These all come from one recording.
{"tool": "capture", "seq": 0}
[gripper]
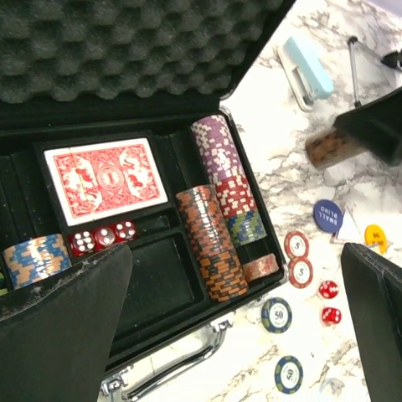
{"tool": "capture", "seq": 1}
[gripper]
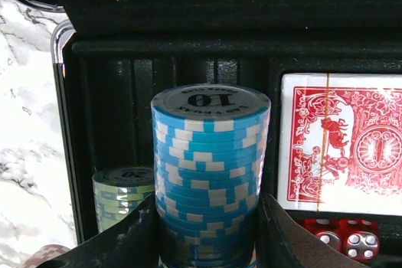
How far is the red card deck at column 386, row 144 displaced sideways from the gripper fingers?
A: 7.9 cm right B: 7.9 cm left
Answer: A
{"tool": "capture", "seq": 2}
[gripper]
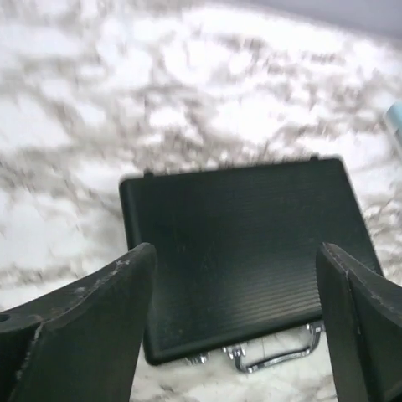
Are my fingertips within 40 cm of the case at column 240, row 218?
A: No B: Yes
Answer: B
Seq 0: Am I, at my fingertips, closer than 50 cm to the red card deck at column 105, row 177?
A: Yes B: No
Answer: A
